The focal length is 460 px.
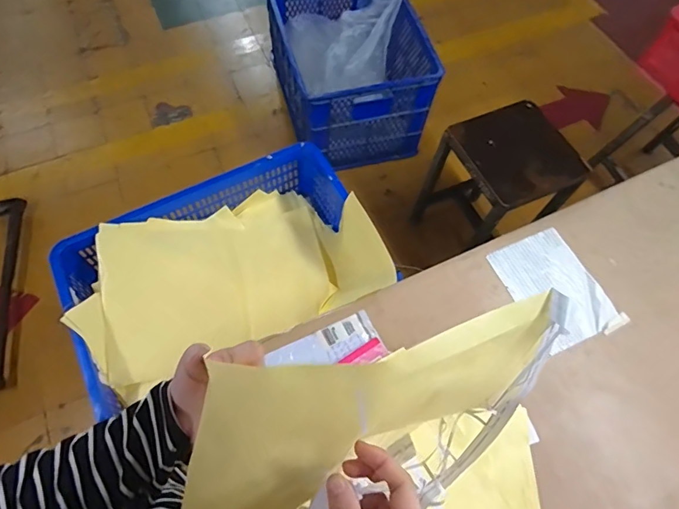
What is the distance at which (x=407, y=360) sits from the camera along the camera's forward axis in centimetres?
27.5

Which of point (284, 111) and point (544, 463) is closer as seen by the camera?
point (544, 463)

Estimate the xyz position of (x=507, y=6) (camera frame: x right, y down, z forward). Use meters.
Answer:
(0.754, -1.116, 2.100)

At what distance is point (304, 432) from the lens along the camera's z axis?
284 mm

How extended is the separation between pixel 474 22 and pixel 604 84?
2.079ft

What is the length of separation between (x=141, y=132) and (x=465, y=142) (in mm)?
1244

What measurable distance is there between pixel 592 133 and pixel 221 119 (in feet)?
4.799

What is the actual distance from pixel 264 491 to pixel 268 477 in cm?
1.7

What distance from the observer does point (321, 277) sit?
1.010 m

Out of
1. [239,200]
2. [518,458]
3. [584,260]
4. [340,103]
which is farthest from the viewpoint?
[340,103]

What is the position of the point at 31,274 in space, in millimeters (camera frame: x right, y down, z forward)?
(-1032, 66, 1484)

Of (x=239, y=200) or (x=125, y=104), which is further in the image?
(x=125, y=104)

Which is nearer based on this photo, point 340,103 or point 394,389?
point 394,389

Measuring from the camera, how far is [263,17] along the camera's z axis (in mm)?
2016

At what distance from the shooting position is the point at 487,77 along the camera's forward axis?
1937mm

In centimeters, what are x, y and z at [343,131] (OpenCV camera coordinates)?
(1.3, -42.8, 159.8)

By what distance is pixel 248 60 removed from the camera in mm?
1948

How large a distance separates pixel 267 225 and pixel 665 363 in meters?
0.805

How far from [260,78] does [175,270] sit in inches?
49.57

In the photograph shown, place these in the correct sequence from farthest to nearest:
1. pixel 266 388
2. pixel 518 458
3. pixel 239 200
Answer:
pixel 239 200, pixel 518 458, pixel 266 388

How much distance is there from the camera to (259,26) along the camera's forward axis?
6.591ft

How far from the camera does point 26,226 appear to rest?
152.2 centimetres

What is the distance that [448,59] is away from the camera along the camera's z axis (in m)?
1.965
